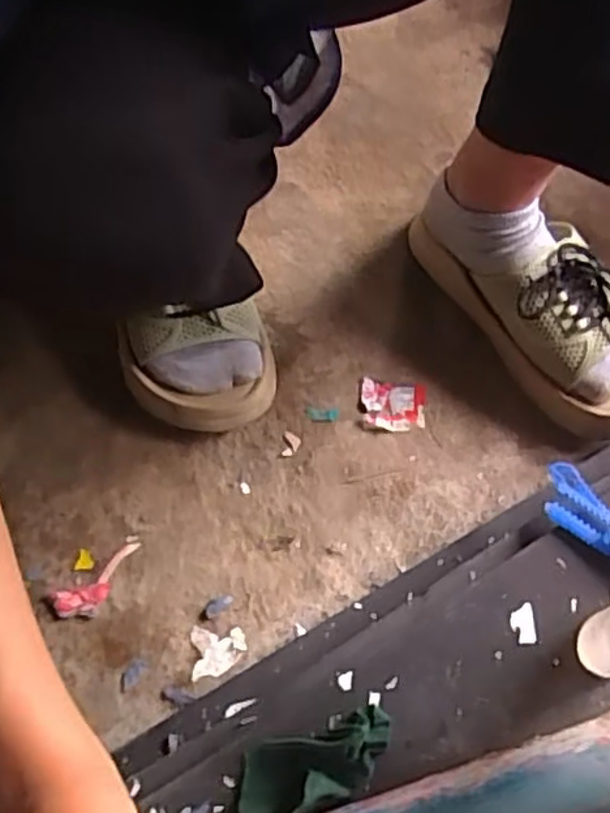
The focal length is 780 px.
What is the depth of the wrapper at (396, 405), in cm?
58.4
